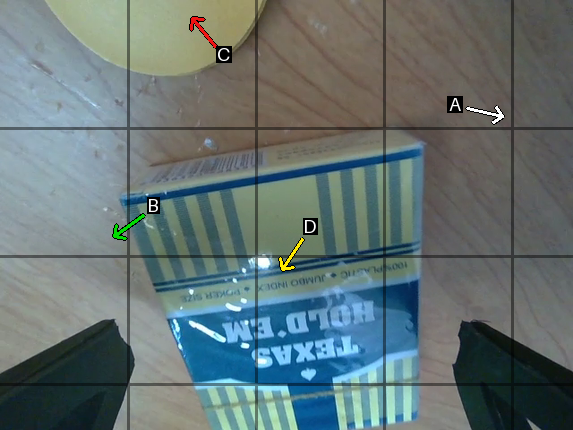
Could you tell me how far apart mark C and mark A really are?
About 8.0 cm apart.

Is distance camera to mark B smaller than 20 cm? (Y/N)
Y

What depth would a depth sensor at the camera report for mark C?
Estimated at 7.1 cm.

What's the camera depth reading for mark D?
I'd estimate 8.3 cm.

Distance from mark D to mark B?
~5.2 cm

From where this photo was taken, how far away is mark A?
Mark A sits about 9.1 cm away.

